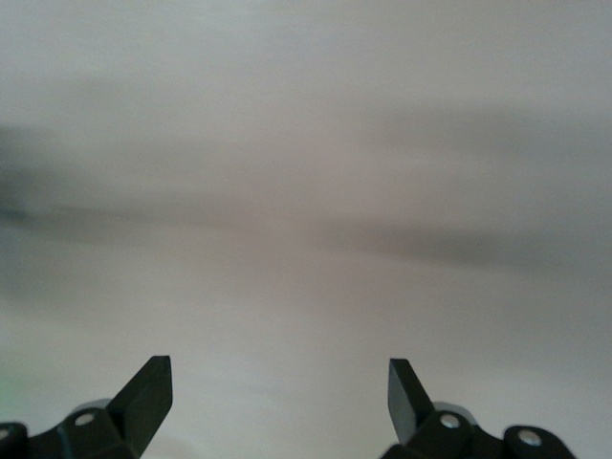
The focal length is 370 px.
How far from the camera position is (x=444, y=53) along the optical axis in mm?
292

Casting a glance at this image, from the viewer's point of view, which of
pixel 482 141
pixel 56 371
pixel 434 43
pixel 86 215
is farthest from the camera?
pixel 56 371

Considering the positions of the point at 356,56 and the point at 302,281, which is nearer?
the point at 356,56

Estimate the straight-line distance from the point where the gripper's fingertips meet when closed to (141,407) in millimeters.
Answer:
61

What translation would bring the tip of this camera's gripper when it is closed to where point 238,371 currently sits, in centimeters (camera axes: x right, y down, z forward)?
(-7.9, 12.2, 31.3)

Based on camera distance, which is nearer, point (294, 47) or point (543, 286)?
point (294, 47)

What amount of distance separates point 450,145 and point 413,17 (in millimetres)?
107

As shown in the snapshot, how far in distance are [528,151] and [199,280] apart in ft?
1.17

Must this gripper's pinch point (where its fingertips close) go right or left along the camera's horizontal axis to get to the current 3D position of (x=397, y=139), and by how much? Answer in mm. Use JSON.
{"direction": "right", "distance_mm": 89}

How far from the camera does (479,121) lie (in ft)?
1.01

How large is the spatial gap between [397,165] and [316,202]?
8.3cm

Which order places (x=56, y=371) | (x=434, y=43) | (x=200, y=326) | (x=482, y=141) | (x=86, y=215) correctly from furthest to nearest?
(x=56, y=371) > (x=200, y=326) > (x=86, y=215) > (x=482, y=141) > (x=434, y=43)

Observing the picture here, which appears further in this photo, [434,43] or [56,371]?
[56,371]

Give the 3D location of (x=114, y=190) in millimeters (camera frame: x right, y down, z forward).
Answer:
(-207, -43, 393)

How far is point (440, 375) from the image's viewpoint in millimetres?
428

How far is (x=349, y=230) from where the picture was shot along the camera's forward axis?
370 mm

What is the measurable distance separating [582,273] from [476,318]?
0.11 meters

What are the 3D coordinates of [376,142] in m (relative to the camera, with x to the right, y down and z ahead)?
(0.060, -0.078, 0.330)

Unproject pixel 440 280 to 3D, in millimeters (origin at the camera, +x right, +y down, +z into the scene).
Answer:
(135, 51, 377)

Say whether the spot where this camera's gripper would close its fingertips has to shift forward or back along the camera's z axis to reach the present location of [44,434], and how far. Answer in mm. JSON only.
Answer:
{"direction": "back", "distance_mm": 59}

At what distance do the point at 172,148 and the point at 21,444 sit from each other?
303 millimetres

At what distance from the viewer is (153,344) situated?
1.576ft

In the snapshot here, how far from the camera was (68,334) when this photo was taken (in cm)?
49.7

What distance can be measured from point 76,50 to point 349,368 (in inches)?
17.19

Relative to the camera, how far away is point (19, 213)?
16.80 inches

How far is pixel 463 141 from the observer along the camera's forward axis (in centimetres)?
31.8

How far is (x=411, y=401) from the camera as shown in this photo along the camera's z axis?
0.12 metres
